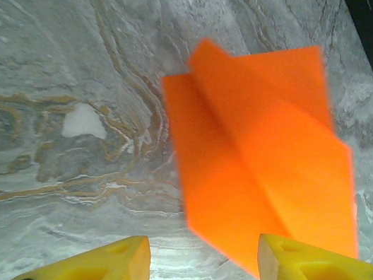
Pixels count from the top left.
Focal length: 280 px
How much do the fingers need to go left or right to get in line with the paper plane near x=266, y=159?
right by 3.6 centimeters

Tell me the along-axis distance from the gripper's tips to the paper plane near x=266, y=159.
6.8 centimeters

